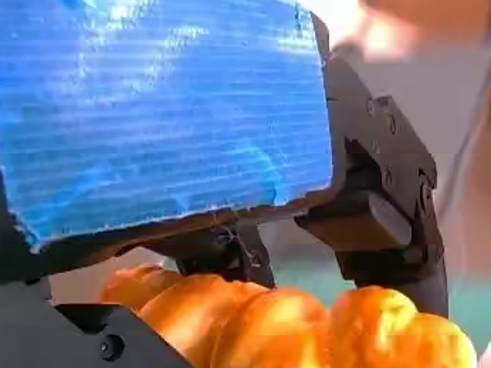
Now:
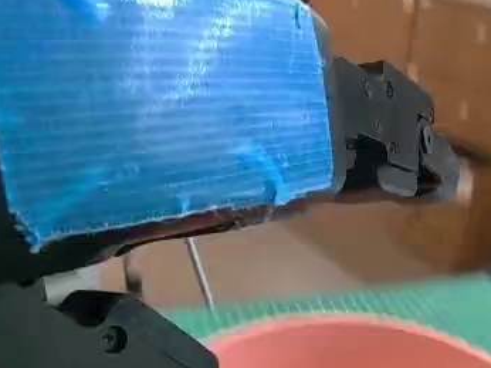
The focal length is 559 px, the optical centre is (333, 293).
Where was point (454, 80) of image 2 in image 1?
out of view
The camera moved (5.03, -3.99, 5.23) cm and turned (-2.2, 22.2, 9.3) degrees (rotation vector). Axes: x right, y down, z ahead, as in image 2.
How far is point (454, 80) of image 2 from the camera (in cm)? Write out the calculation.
Match in image 1: out of view, so can't triangulate
Estimated depth ≈ 191.6 cm
